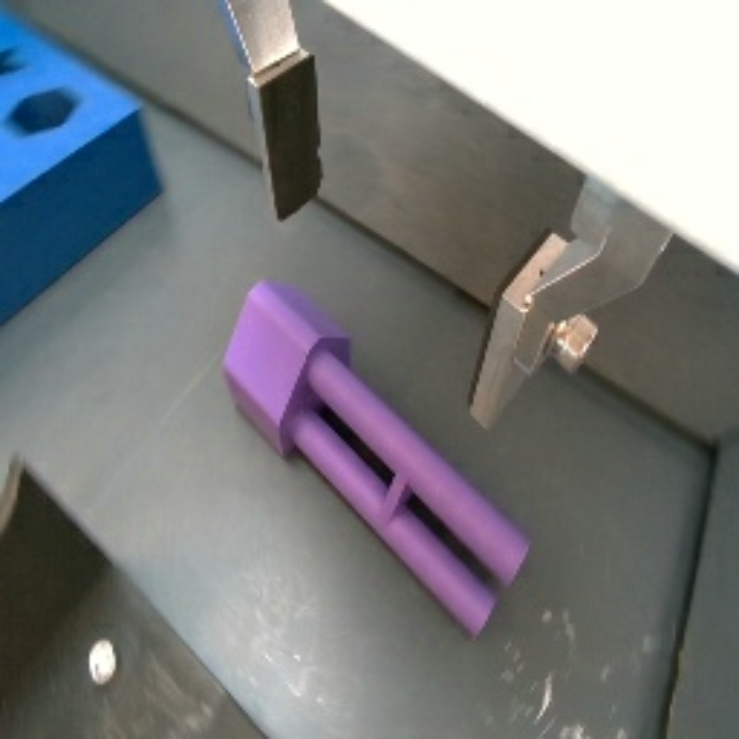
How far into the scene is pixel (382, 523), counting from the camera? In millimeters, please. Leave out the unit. 201
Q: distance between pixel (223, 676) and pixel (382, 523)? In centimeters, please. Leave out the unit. 8.2
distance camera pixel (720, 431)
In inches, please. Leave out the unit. 8.9
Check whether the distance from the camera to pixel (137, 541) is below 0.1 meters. no
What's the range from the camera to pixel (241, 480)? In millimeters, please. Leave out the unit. 227
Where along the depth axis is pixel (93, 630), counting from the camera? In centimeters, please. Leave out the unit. 18.7
